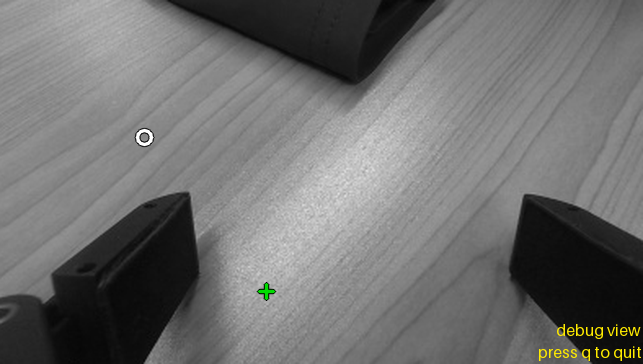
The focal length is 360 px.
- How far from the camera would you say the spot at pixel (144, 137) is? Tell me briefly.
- Roughly 0.120 m from the viewpoint.
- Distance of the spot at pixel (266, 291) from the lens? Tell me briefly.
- 0.095 m, roughly.
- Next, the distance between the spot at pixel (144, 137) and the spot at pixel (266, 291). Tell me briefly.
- Roughly 0.068 m.
